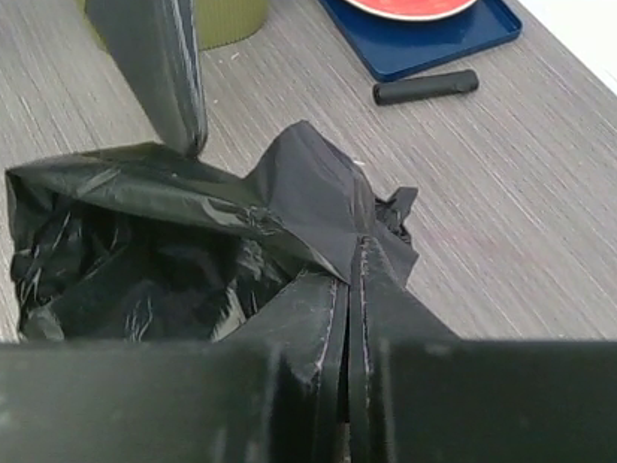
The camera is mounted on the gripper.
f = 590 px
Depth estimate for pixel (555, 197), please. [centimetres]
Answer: about 58 cm
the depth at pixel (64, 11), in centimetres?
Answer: about 66 cm
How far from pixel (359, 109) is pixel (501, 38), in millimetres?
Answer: about 210 mm
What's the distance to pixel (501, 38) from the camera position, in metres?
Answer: about 0.67 m
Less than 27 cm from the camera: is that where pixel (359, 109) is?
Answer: no
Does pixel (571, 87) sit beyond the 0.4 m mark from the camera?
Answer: yes
